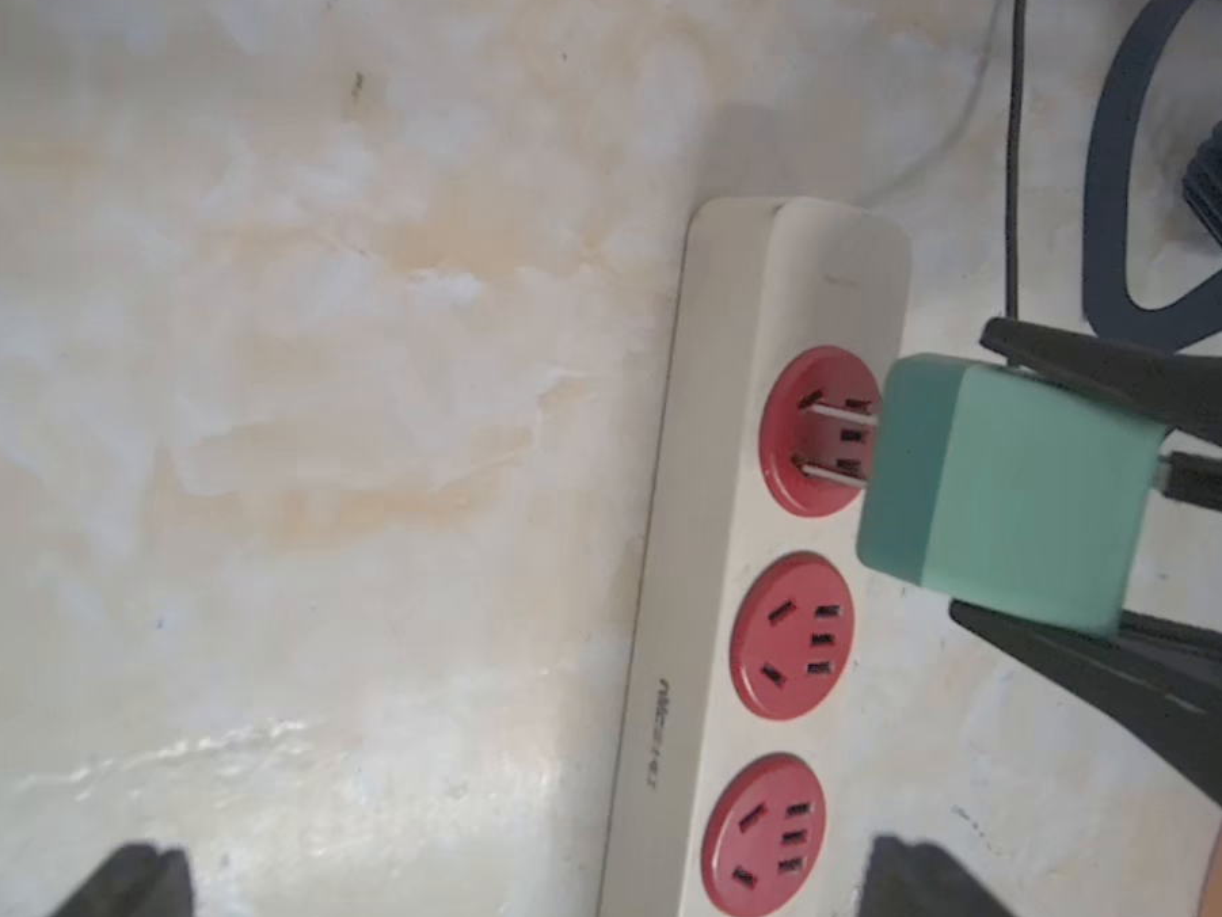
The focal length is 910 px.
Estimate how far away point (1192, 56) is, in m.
0.299
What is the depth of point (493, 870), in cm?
21.2
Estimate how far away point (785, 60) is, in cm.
22.5
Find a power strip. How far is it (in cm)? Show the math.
Location: (791, 290)
Opposite edges: (634, 651), (841, 678)
Size in the image = √((841 - 634)² + (678 - 651)²) = 209 px
Physical size ≈ 4.9 cm
Distance = focal length · physical size / size in the image = 910 · 4.9 / 209 = 21.3 cm
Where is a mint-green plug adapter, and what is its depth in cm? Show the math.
Location: (1008, 489)
Opposite edges: (975, 604), (1033, 378)
Size in the image = √((1033 - 975)² + (604 - 378)²) = 233 px
Physical size ≈ 3.9 cm
Distance = focal length · physical size / size in the image = 910 · 3.9 / 233 = 15.2 cm
